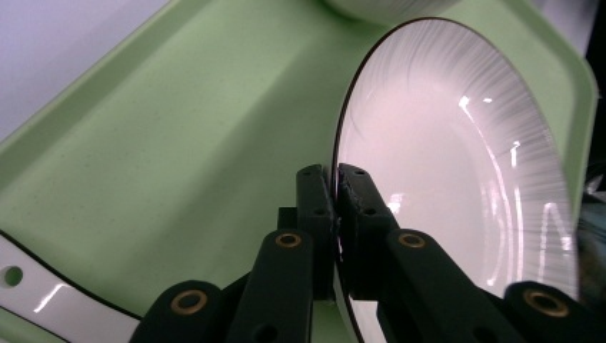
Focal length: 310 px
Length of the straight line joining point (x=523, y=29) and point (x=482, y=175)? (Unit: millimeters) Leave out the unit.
154
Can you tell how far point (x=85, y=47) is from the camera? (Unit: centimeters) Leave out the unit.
13.3
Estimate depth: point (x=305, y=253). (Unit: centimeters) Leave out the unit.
6.7
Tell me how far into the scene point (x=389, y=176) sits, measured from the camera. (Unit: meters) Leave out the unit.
0.167
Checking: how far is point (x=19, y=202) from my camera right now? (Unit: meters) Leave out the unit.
0.110
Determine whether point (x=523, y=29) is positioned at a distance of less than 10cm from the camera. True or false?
false
